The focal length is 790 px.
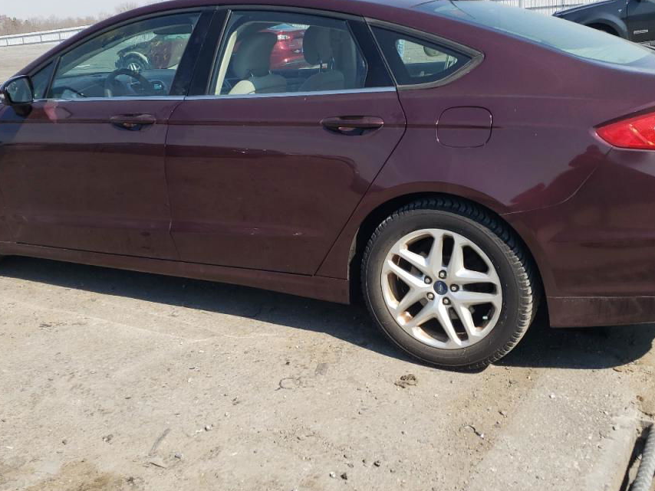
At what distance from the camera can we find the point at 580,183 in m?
3.04

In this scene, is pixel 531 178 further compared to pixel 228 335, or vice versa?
pixel 228 335

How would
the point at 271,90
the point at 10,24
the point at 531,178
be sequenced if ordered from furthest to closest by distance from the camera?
the point at 10,24
the point at 271,90
the point at 531,178

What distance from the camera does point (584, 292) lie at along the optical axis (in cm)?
319

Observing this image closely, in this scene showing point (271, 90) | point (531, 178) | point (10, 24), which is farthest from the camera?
point (10, 24)

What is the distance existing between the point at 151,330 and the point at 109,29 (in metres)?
1.65

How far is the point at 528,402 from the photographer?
3264 millimetres

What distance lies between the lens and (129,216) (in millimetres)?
4132

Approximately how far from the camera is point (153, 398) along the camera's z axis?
3.40 m

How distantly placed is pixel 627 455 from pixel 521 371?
68cm

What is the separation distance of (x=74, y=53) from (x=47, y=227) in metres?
0.99

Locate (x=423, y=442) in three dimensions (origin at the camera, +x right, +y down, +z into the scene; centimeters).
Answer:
(36, 73, 301)

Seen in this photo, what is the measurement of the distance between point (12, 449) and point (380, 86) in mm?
2093

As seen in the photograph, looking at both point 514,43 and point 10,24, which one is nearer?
point 514,43

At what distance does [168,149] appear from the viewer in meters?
3.90

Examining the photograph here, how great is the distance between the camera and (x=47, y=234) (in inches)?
177

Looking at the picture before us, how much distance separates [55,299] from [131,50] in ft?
4.90

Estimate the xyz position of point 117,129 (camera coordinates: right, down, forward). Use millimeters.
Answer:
(-1083, -602, 4065)

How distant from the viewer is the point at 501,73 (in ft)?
10.6

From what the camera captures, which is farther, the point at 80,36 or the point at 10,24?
the point at 10,24

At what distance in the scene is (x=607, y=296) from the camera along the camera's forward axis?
10.4 feet

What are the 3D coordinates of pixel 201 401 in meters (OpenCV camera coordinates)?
(-0.53, 0.65, 3.36)

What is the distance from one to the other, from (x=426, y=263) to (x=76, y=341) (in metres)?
1.82
